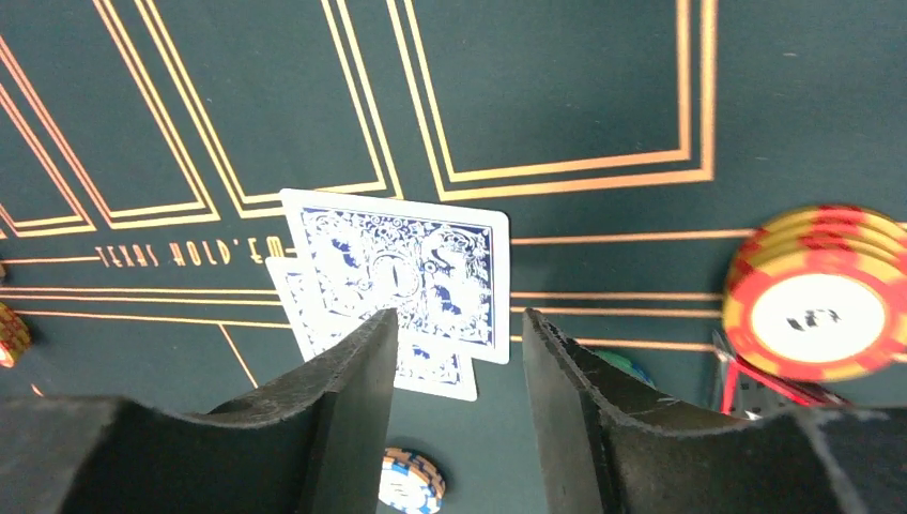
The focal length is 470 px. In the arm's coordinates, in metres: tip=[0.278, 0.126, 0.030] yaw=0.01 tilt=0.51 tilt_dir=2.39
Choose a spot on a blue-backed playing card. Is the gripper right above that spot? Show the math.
Blue-backed playing card: pixel (411, 256)
Spot straight below the gripper: (481, 308)
Error right in the image ≈ -0.027 m
Error up in the image ≈ 0.017 m
Image right, in the arm's axes = (cos(yaw), sin(yaw)) = (cos(0.01), sin(0.01)) = (1.000, 0.010)
Image up, in the arm's axes = (-sin(yaw), cos(yaw)) = (-0.010, 1.000)
Move = error right × image right + error up × image up = -0.027 × (1.000, 0.010) + 0.017 × (-0.010, 1.000) = (-0.027, 0.017) m
Target = tip + move = (0.278, 0.126) + (-0.027, 0.017) = (0.251, 0.143) m
Distance to move = √((-0.027)² + 0.017²) = 0.032 m
Lined up (within 0.02 m)? 0.032 ≥ 0.02, so no
